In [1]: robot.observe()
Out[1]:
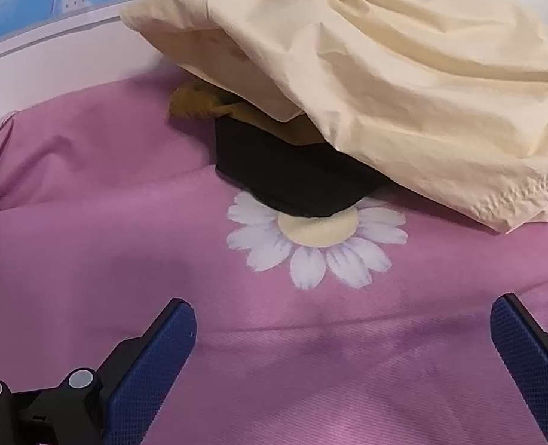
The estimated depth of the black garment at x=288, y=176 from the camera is 19.2 cm.
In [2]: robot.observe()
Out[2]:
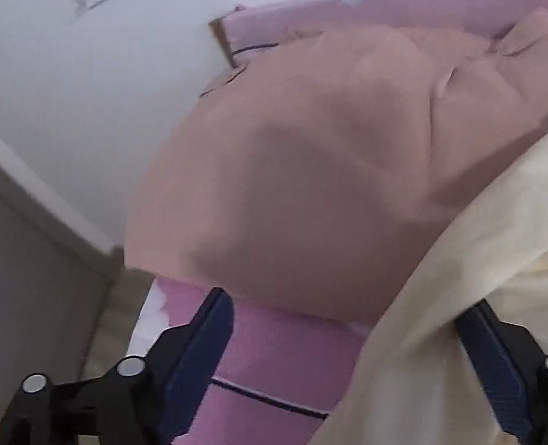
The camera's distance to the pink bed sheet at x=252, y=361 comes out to 21.2 cm.
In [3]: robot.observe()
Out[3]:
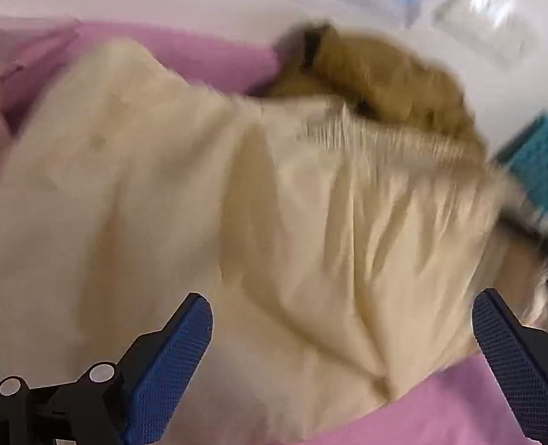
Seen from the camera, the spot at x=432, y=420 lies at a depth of 29.3 cm.
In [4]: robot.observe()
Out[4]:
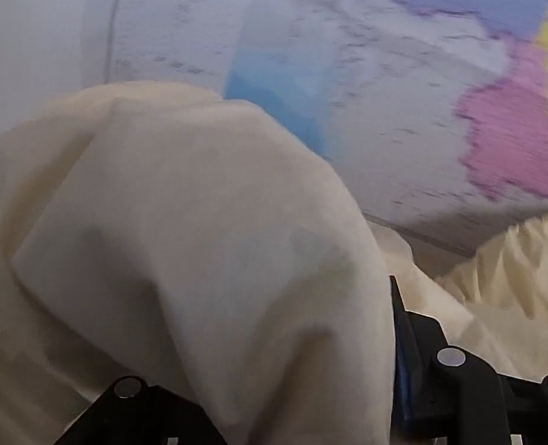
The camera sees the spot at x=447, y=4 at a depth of 19.8 cm.
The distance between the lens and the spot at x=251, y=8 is 24.3 cm.
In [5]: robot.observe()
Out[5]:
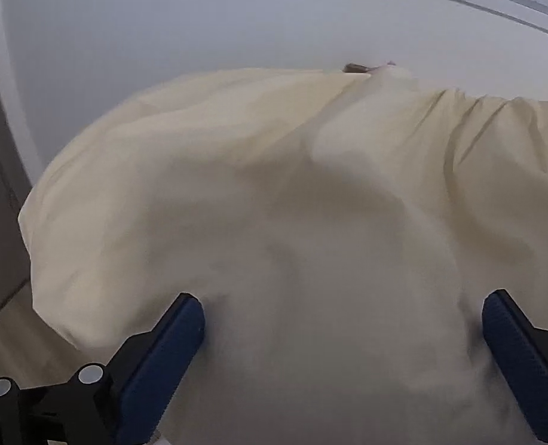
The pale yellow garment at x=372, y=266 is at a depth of 10.9 cm.
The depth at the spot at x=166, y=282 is 12.4 cm.
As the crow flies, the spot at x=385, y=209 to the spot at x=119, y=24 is 43.8 cm.
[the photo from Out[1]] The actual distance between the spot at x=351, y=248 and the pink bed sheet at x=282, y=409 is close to 8.2 cm.
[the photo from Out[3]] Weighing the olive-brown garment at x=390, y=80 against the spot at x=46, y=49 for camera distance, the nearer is the spot at x=46, y=49.
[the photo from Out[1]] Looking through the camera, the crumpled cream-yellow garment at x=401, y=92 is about 14.6 cm away.
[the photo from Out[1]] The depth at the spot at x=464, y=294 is 14.6 cm.
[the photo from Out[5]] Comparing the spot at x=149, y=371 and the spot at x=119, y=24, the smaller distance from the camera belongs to the spot at x=149, y=371.
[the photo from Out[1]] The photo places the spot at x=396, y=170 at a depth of 15.7 cm.
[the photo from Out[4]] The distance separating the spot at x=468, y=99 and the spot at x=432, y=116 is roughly 3.0 cm.
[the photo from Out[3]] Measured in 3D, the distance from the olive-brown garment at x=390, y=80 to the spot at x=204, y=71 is 18.8 cm.
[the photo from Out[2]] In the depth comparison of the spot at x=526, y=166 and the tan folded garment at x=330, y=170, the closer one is the spot at x=526, y=166.
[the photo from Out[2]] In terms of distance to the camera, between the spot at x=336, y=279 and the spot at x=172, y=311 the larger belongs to the spot at x=172, y=311.
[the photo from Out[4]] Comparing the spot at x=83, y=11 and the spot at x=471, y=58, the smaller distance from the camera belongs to the spot at x=471, y=58.
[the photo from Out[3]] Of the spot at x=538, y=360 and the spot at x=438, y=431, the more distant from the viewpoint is the spot at x=438, y=431.
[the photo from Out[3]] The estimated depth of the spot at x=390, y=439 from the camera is 26.7 cm.
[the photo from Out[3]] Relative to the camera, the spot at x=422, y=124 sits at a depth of 40.1 cm.
